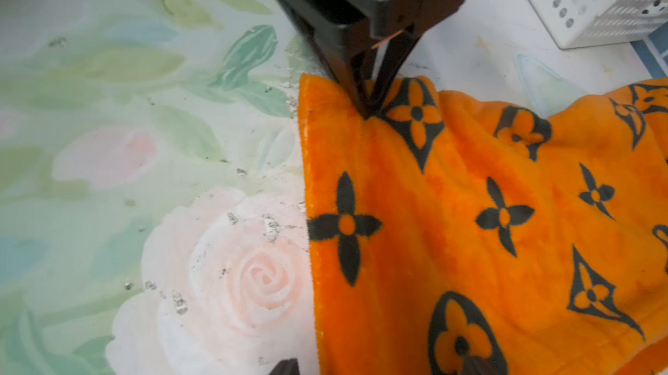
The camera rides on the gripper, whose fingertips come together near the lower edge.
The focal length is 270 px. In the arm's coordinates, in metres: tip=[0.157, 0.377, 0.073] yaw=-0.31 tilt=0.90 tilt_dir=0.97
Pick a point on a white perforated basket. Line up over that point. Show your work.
White perforated basket: pixel (596, 3)
Going straight down, the gripper lands at: (340, 356)
Offset right in the image ≈ 0.256 m
Offset up in the image ≈ 0.322 m
Image right, in the arm's axes = (cos(yaw), sin(yaw)) = (cos(-0.31), sin(-0.31)) = (0.952, -0.305)
Image up, in the arm's axes = (-sin(yaw), cos(yaw)) = (0.305, 0.952)
Move = offset right × image right + offset up × image up = 0.256 × (0.952, -0.305) + 0.322 × (0.305, 0.952) = (0.342, 0.228) m
Goal = tip + move = (0.157, 0.377) + (0.342, 0.228) = (0.499, 0.605) m
Distance to move = √(0.342² + 0.228²) = 0.411 m
Already lined up (within 0.02 m)? 0.411 ≥ 0.02, so no
